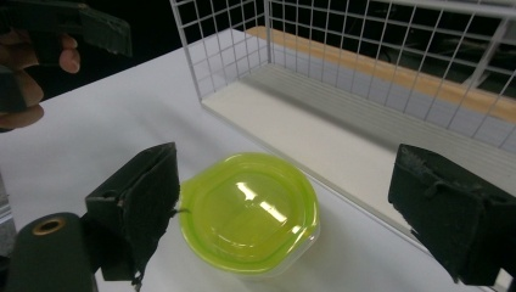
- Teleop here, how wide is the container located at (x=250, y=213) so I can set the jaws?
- 10.1 centimetres, roughly.
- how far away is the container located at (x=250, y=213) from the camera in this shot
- Somewhere near 21.3 centimetres.
